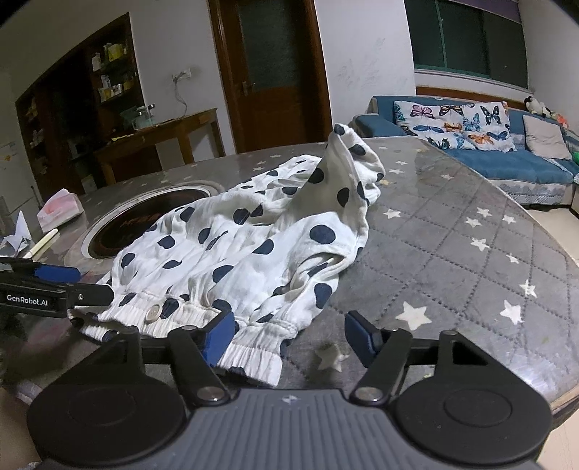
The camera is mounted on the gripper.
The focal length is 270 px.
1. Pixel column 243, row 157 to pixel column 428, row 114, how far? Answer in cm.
180.0 cm
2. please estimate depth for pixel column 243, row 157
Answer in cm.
62.6 cm
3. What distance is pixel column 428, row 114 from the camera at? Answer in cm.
169.0 cm
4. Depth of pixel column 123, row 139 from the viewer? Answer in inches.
58.9 in
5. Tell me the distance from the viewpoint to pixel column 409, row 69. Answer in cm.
170.4 cm
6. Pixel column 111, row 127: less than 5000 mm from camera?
Yes
